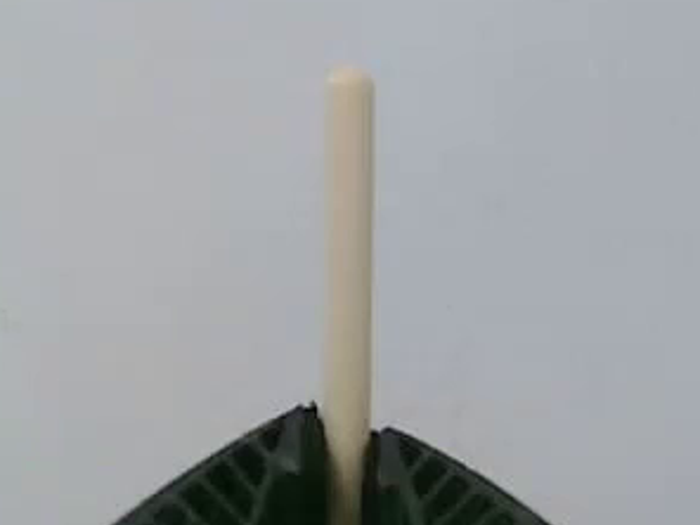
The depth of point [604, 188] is 33.9 centimeters.
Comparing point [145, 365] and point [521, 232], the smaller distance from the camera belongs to point [521, 232].
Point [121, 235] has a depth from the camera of 42.0 centimeters.
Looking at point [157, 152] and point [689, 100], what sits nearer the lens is point [689, 100].
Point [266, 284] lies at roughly 40.1 centimeters from the camera.
